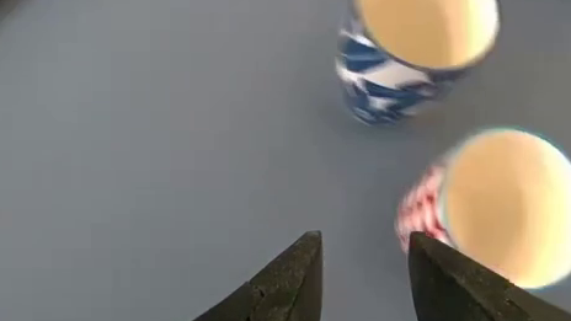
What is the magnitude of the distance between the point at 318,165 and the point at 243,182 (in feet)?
0.183

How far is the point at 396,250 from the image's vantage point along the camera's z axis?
28.0 centimetres

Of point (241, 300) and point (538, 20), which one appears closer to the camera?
point (241, 300)

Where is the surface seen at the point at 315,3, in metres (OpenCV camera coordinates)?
(0.026, -0.129, 0.332)

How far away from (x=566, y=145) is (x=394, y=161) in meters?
0.150

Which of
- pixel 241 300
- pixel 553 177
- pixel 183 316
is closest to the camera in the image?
pixel 241 300

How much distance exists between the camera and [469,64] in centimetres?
20.3

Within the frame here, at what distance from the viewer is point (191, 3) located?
0.328 metres

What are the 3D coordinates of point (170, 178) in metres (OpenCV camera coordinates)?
(-0.080, 0.013, 0.290)

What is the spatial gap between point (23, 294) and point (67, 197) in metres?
0.066

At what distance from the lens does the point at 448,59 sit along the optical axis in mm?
243

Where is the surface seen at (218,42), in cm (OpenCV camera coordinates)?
(-5.1, -9.1, 32.0)

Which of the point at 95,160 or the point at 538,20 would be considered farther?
the point at 538,20

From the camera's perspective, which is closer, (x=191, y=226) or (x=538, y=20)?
(x=191, y=226)

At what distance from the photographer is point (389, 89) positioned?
0.229 metres

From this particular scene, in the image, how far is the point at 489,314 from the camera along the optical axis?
59 mm

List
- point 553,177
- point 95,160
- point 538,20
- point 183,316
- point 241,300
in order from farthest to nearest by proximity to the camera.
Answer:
1. point 538,20
2. point 95,160
3. point 183,316
4. point 553,177
5. point 241,300

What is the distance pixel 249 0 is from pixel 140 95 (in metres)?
0.114

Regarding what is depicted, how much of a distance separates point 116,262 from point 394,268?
190 millimetres

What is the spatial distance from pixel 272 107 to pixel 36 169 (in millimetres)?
167

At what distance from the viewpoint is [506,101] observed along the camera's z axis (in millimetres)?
314

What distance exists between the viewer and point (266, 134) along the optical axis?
0.987ft

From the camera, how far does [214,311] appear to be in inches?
2.58
